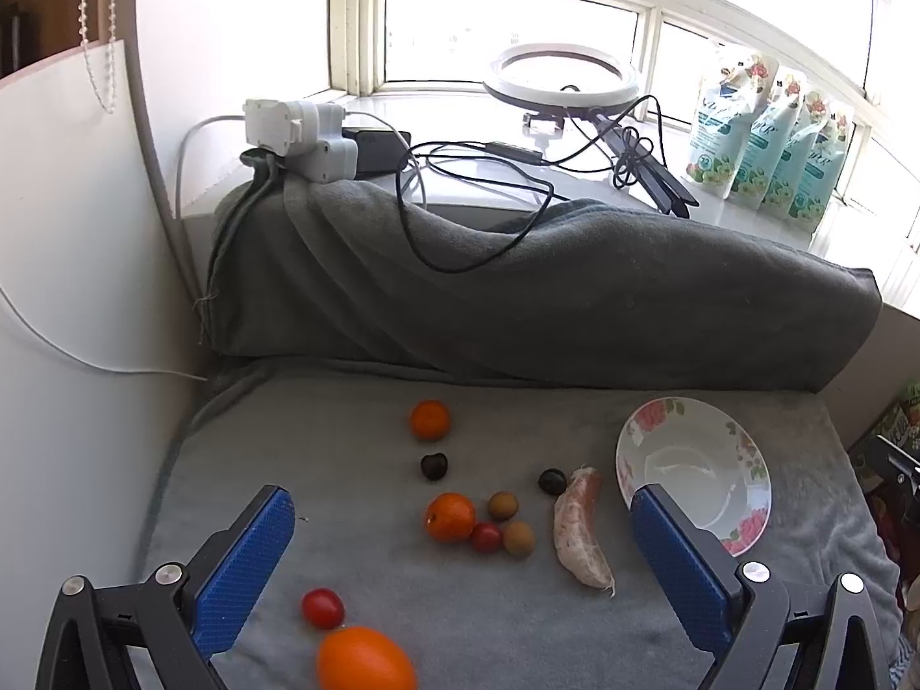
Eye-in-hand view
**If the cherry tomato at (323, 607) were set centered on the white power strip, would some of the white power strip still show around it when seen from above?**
yes

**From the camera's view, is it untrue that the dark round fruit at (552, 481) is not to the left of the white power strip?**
no

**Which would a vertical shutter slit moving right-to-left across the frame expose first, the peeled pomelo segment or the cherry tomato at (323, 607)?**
the peeled pomelo segment

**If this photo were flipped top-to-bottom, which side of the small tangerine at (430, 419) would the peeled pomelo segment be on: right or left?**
right

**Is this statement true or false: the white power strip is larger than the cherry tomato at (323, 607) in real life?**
true

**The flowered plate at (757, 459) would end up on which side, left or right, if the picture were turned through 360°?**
right

